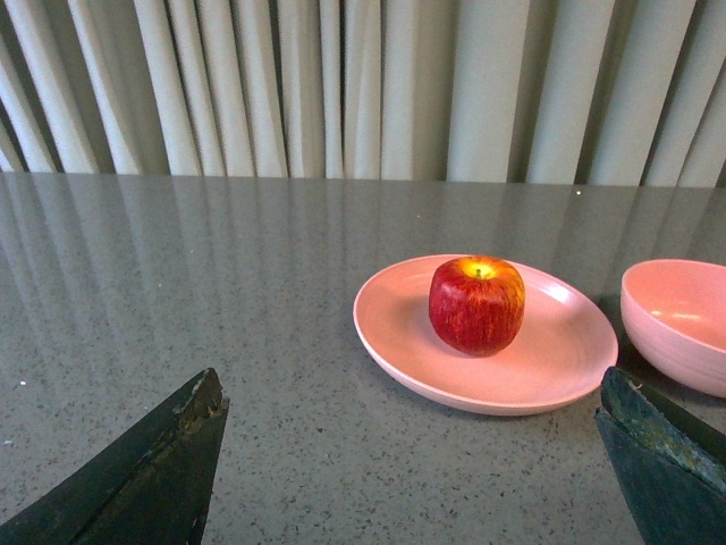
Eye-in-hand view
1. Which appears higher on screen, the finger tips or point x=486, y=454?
In the image, the finger tips appear higher than point x=486, y=454.
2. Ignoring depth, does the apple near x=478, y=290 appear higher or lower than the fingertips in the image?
The apple near x=478, y=290 is higher in the image.
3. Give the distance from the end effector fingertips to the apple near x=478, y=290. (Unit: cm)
That's about 21.4 cm.
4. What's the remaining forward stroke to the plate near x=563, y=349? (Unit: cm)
Roughly 19.5 cm ahead of the tips.
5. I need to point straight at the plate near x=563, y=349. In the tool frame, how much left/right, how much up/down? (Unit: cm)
Move 14.5 cm to the right and 15.0 cm down.
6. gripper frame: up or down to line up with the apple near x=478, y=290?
In the tool frame, pointing straight at the apple near x=478, y=290 requires the gripper to move down.
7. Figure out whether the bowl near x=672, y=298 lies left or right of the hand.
Right, as far as I can tell.
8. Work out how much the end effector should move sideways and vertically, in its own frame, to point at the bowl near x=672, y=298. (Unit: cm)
To line the gripper up with the bowl near x=672, y=298 in its own frame, it should move 24.8 cm to the right and 13.0 cm down.
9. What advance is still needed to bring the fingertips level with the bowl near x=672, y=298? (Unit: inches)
Something like 9.3 in.
